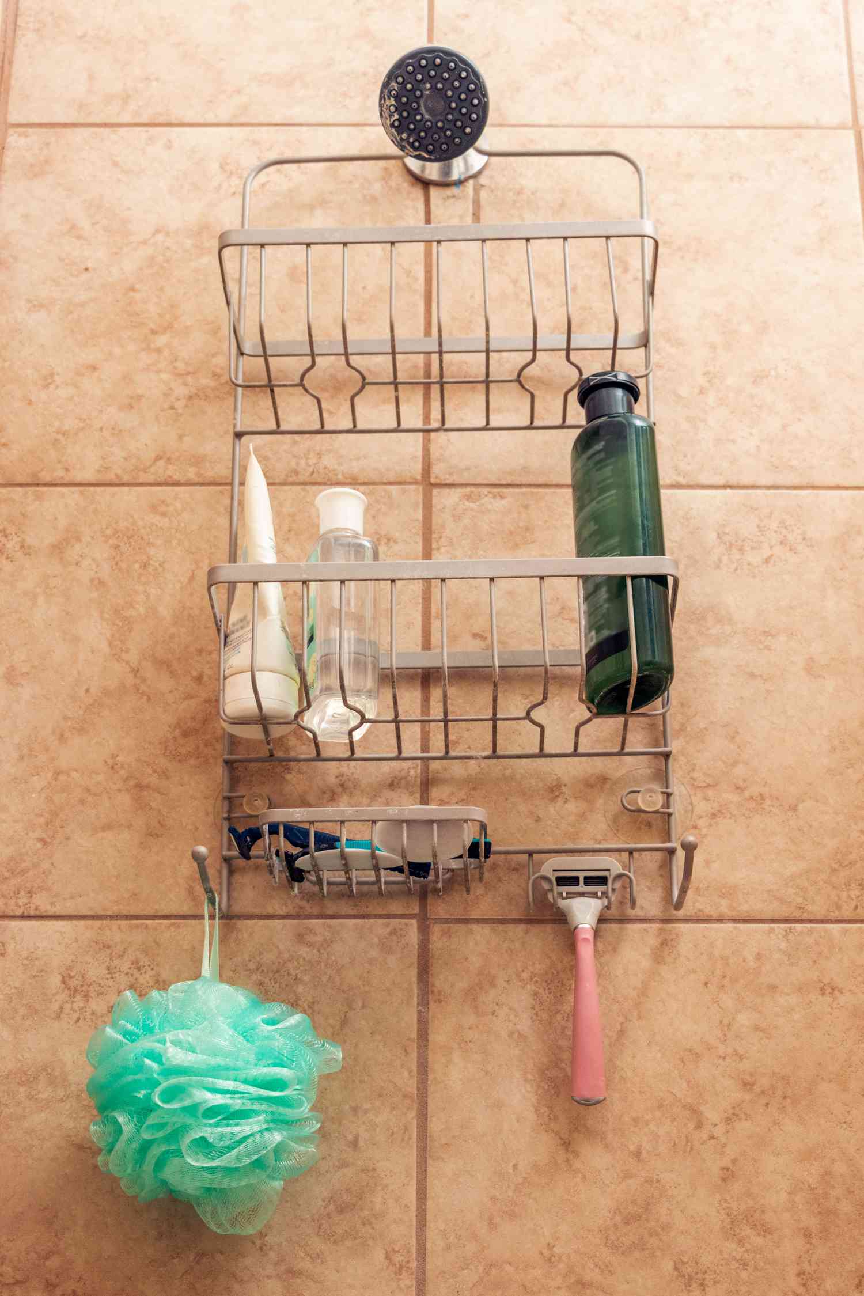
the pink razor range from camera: 1086 millimetres.
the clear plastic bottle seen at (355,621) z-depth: 1061 millimetres.
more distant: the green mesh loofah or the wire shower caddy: The wire shower caddy.
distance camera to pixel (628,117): 1282 millimetres.
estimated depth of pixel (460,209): 1263 millimetres.
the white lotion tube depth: 1063 millimetres.
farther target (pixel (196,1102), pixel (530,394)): Pixel (530,394).
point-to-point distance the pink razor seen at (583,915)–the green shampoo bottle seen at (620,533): 240 millimetres.
